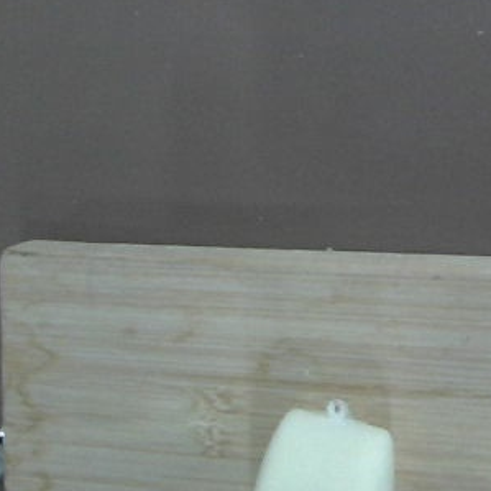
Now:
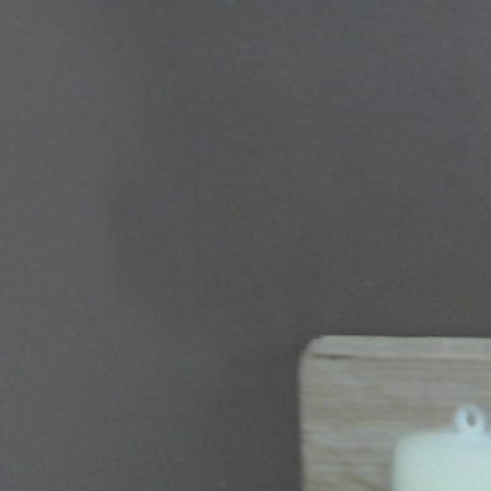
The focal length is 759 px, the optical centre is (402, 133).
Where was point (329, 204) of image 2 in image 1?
[48, 136]
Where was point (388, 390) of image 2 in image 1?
[63, 278]
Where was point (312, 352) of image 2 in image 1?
[10, 250]
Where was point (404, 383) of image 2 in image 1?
[75, 273]
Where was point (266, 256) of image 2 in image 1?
[0, 177]
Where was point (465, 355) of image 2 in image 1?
[121, 253]
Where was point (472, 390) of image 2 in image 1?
[124, 279]
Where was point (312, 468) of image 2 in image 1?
[7, 336]
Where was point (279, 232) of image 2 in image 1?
[11, 158]
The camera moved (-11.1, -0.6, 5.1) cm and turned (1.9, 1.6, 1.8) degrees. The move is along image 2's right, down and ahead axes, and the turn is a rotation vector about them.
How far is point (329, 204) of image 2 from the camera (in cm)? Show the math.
Match in image 1: (48, 136)
Lens distortion: small
Corrected for the turn = (48, 136) rotated by (-1.9, -1.6, -1.8) degrees = (22, 173)
Parallax in x = 22 - 329 = -307 px
Pixels from centre = 22 - 402 = -380 px
Depth = (focal length × move right - pixels from centre × move ahead) / parallax = (759 × (-11.1) - (-380) × 5.1) / (-307) = (-8424.9 - (-1938)) / (-307) = -6486.9 / (-307) = 21.1 cm
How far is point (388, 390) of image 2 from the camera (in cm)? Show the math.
Match in image 1: (63, 278)
Lens distortion: small
Corrected for the turn = (63, 278) rotated by (-1.9, -1.6, -1.8) degrees = (40, 317)
Parallax in x = 40 - 388 = -348 px
Pixels from centre = 40 - 402 = -362 px
Depth = (focal length × move right - pixels from centre × move ahead) / parallax = (759 × (-11.1) - (-362) × 5.1) / (-348) = (-8424.9 - (-1846.2)) / (-348) = -6578.7 / (-348) = 18.9 cm
